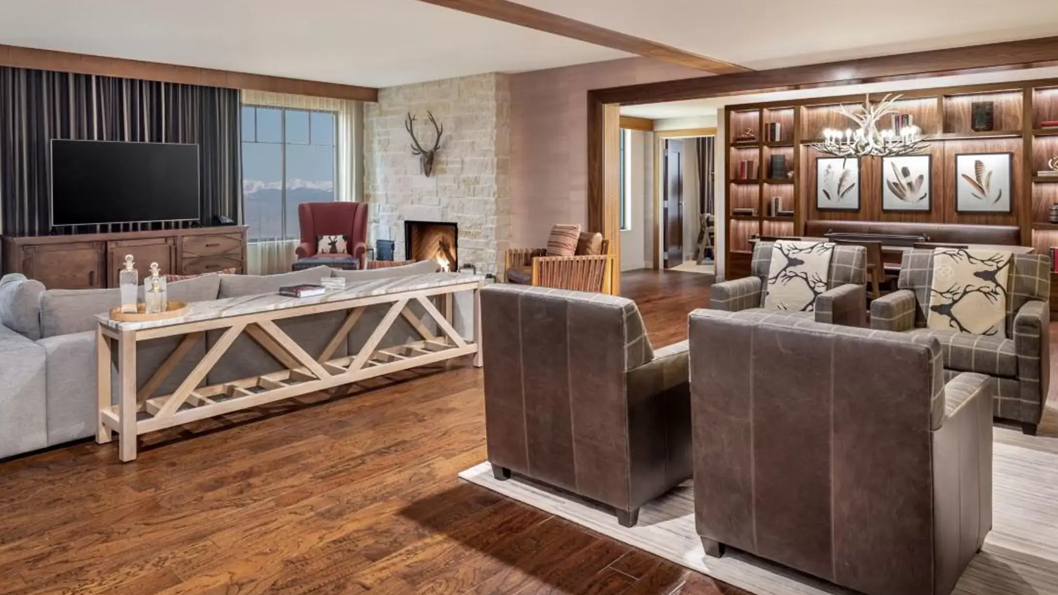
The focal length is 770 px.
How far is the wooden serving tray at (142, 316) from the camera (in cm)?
344.9
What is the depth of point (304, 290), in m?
4.090
